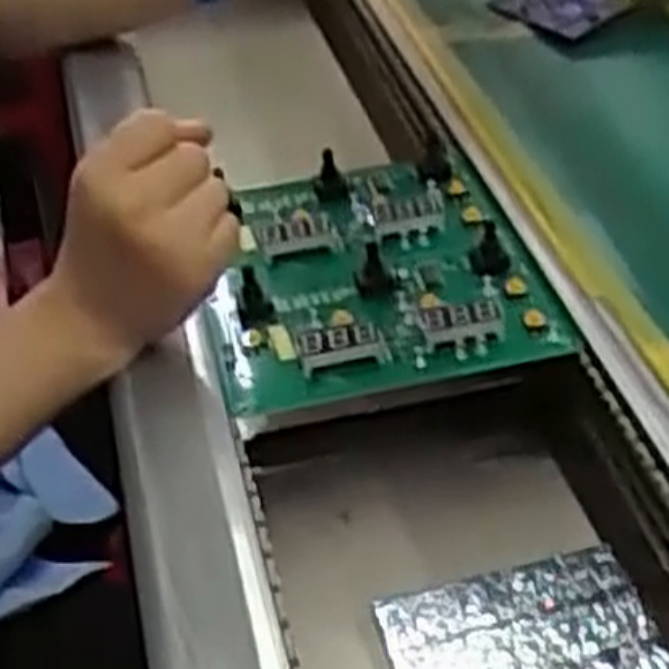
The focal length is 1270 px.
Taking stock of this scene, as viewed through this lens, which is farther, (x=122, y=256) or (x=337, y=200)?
(x=337, y=200)

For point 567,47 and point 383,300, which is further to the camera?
point 567,47

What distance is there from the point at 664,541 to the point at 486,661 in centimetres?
10.2

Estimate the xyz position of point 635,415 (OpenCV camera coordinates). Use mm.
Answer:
(132, 35, 547)

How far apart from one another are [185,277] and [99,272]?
44mm

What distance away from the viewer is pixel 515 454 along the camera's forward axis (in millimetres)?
689

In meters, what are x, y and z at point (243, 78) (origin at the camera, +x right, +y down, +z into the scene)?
(-0.083, -0.237, 1.219)

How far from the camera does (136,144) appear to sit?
0.559 metres

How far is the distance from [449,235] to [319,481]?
0.150 metres

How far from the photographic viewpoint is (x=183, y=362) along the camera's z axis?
61.5cm

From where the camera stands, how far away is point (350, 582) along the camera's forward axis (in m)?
0.683

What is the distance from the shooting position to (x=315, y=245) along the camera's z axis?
27.20 inches

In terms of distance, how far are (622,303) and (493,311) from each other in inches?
2.40

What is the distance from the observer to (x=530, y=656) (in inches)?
22.30

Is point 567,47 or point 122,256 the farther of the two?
point 567,47

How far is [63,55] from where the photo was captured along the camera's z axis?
0.925 m

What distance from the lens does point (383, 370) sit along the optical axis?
59.7cm

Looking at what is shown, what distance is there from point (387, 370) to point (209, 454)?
0.326 ft

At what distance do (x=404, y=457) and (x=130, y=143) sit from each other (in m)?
0.234

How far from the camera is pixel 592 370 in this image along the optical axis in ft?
1.907

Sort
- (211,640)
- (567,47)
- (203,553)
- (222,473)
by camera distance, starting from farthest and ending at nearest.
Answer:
(567,47) → (222,473) → (203,553) → (211,640)

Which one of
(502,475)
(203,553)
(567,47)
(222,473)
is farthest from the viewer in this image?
(567,47)

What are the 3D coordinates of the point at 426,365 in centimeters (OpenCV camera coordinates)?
(4.3, 1.5, 59.6)
